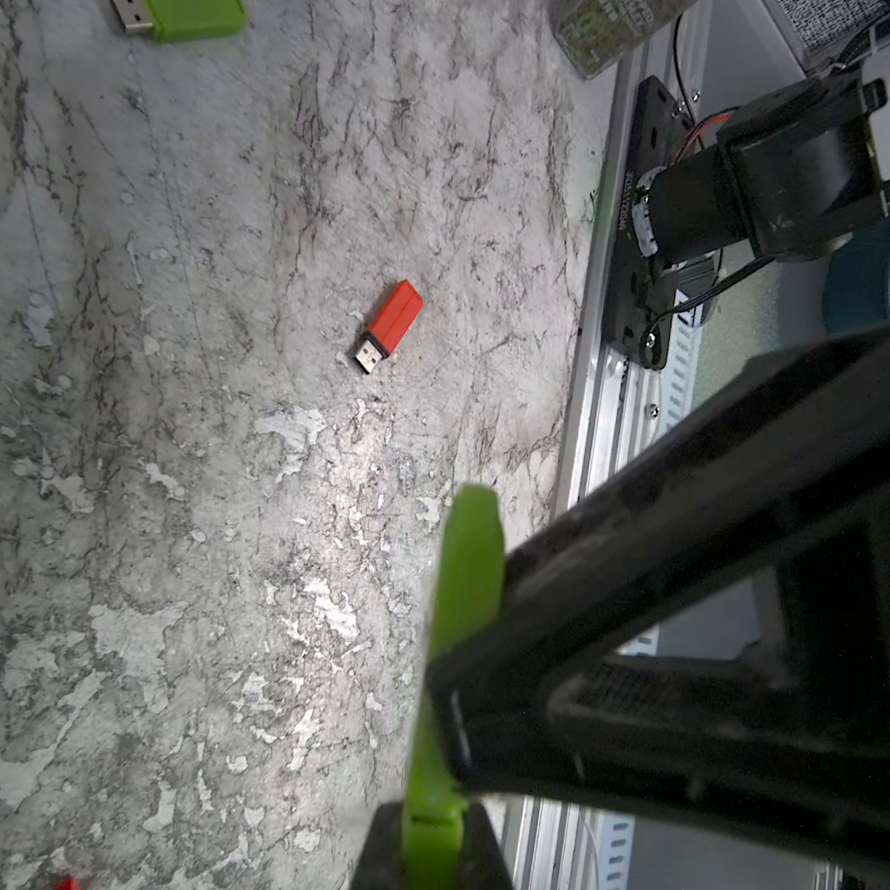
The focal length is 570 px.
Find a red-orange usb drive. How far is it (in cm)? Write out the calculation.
Pixel: (403, 306)
Edge pixels: (362, 368), (415, 290)
Apparent span = √((415 − 362)² + (368 − 290)²) = 94 px
Real span ≈ 5.0 cm
Depth = focal length × real span ÷ apparent span = 570 × 5.0 ÷ 94 = 30.3 cm
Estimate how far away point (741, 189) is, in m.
0.345
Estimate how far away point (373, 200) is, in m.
0.292
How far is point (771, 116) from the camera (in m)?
0.313
